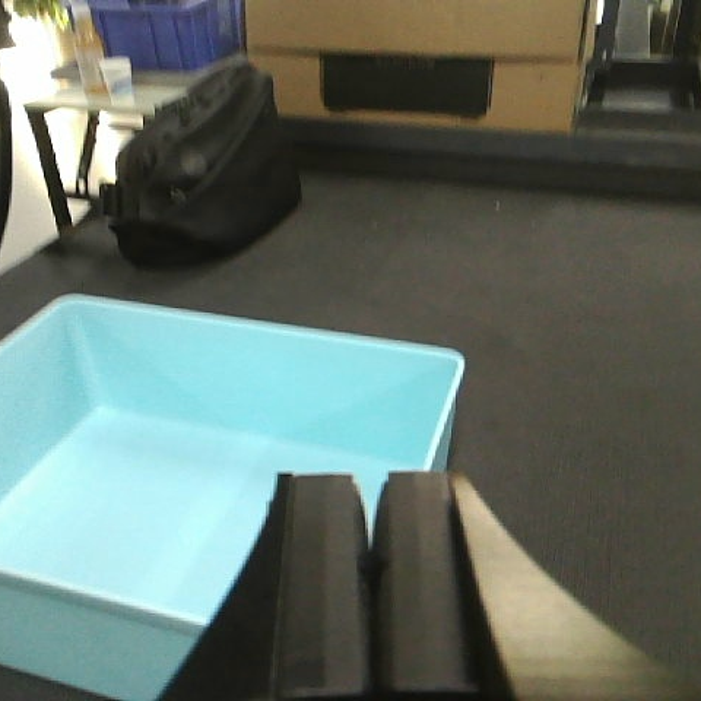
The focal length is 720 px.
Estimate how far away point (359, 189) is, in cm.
107.0
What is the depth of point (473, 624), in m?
0.08
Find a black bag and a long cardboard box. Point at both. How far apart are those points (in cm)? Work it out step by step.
Black bag: pixel (197, 162), depth ≈ 83.3 cm
Long cardboard box: pixel (416, 60), depth ≈ 107.7 cm
Difference across the image ≈ 33.9 cm
Depth difference = 107.7 - 83.3 = 24.4 cm
Straight-line distance = sqrt(difference across the image^2 + depth difference^2) = sqrt(33.9^2 + 24.4^2) = 41.8 cm
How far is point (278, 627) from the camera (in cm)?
7.9
